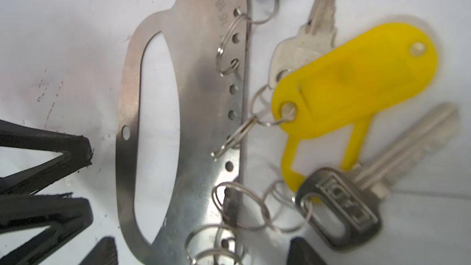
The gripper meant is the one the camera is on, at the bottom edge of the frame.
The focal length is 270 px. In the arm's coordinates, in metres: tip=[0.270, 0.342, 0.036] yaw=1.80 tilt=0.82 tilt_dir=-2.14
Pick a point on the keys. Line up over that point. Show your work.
Keys: at (339, 206)
Going straight down, the gripper lands at: (232, 229)
Gap right in the picture ≈ 0.043 m
Gap up in the picture ≈ 0.016 m
Picture right, in the arm's axes = (cos(yaw), sin(yaw)) = (cos(1.80), sin(1.80)) = (-0.227, 0.974)
Picture up, in the arm's axes = (-sin(yaw), cos(yaw)) = (-0.974, -0.227)
Move = gap right × picture right + gap up × picture up = 0.043 × (-0.227, 0.974) + 0.016 × (-0.974, -0.227) = (-0.025, 0.038) m
New position = tip + move = (0.270, 0.342) + (-0.025, 0.038) = (0.245, 0.380) m
Length of the move = √((-0.025)² + 0.038²) = 0.045 m
Lined up already (within 0.02 m)? 0.045 ≥ 0.02, so no
